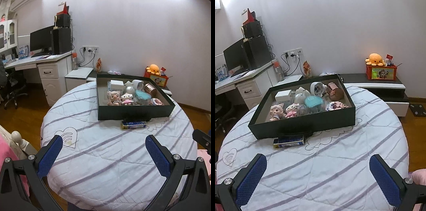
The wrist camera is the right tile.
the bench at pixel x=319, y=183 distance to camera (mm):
188
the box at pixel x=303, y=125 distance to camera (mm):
291
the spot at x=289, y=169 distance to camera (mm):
223
